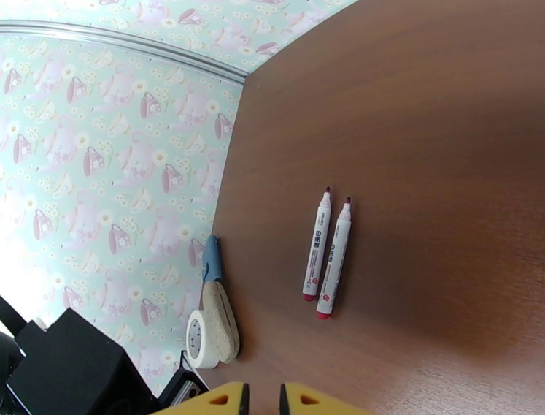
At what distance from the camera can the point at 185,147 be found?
71.1 centimetres

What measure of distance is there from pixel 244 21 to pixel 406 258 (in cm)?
54.9

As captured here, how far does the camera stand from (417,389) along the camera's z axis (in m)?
0.200

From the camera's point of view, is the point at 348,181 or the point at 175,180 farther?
the point at 175,180

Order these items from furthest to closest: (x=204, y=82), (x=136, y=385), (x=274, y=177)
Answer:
(x=204, y=82) > (x=274, y=177) > (x=136, y=385)

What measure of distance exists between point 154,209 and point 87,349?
0.640 metres

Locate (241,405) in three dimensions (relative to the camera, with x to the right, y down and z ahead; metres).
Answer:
(-0.009, 0.054, 0.072)

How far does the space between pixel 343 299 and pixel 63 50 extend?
31.32 inches

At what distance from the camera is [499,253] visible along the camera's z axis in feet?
0.573

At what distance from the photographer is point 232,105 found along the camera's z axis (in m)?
0.766

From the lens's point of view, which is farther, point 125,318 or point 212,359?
point 125,318

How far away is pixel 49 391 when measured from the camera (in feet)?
0.188

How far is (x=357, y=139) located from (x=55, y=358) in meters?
0.342

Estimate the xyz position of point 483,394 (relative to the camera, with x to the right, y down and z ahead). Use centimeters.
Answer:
(15.6, 13.1, 14.8)

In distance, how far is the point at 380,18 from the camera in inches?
13.25

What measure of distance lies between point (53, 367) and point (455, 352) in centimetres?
24.8

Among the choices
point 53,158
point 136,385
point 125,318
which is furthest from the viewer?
point 125,318

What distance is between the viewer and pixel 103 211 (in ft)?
2.017

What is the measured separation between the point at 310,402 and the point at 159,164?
0.684 meters

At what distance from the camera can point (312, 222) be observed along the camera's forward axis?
1.247ft

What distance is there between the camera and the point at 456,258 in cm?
20.8

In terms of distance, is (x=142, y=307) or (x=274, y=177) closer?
(x=274, y=177)

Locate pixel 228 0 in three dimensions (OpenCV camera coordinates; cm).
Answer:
(-8.3, -40.2, 48.1)
